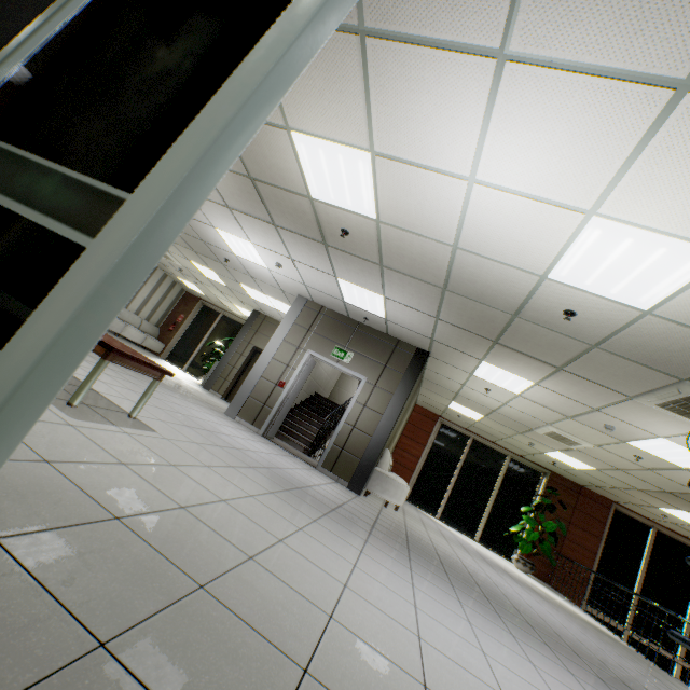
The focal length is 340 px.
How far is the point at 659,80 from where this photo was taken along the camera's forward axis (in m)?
1.92

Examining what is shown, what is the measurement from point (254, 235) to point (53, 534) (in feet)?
20.0

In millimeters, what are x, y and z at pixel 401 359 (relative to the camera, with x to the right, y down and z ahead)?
(1245, 320, 7586)

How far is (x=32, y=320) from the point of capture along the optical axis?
54cm

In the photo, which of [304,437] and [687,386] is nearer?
[687,386]

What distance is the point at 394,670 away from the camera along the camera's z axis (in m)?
1.56

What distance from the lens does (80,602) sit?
1.01m

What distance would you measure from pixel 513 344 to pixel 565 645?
3.71 metres

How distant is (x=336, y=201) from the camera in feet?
14.3

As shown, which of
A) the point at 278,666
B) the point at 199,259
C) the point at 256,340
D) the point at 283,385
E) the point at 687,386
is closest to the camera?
the point at 278,666

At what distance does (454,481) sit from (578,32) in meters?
12.6

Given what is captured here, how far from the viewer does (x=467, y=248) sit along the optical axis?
3.93m

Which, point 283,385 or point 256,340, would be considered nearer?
point 283,385

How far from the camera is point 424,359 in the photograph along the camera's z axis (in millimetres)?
7480

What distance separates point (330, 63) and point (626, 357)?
4.57m

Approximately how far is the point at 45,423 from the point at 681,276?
4834mm

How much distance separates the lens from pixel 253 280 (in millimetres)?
9383

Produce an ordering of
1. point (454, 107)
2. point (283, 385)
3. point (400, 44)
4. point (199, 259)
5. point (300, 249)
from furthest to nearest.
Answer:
1. point (199, 259)
2. point (283, 385)
3. point (300, 249)
4. point (454, 107)
5. point (400, 44)

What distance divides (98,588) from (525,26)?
3308mm

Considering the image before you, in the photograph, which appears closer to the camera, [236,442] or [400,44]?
[400,44]

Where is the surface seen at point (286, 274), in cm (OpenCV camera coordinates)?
(-131, -157, 766)

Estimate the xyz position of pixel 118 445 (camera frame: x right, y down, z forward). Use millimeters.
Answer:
(-1564, 695, 2377)

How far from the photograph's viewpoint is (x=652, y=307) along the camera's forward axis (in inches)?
133
